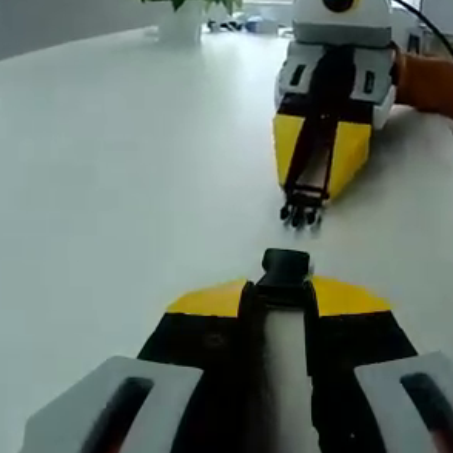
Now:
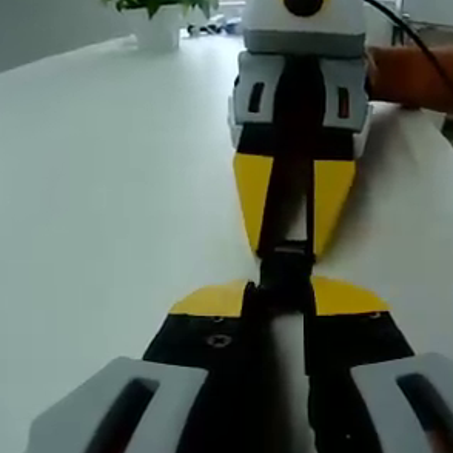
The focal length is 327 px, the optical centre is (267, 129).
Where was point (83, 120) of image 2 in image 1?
[111, 103]
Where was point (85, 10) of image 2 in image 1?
[106, 0]
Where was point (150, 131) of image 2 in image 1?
[179, 117]
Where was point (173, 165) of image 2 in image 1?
[204, 149]
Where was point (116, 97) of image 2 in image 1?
[142, 84]
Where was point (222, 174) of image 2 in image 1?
[253, 159]
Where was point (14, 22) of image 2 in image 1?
[33, 6]
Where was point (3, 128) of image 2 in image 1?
[28, 106]
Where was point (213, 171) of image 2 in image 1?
[244, 156]
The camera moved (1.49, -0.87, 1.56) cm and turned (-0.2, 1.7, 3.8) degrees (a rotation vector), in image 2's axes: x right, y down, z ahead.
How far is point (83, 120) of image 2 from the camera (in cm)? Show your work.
Same point in image 1: (111, 103)
Lens distortion: too large to triangulate
Depth by eye ≈ 32.8 cm
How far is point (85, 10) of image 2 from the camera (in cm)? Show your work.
Same point in image 1: (106, 0)
Lens distortion: too large to triangulate
Depth by eye ≈ 215.5 cm
